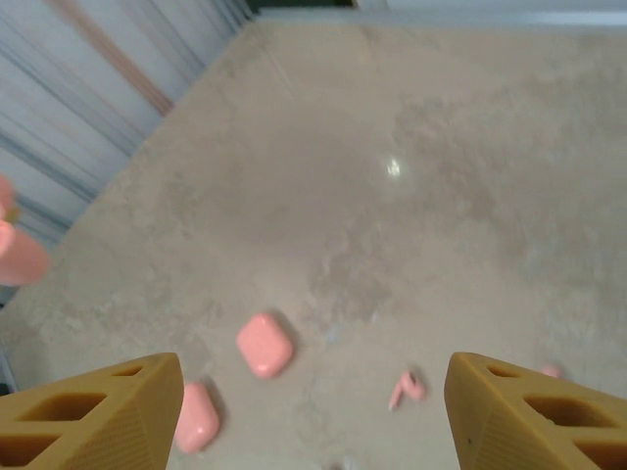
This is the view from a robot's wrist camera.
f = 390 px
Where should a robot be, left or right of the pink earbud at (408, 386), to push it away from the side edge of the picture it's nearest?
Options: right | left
right
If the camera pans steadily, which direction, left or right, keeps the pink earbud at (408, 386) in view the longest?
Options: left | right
right
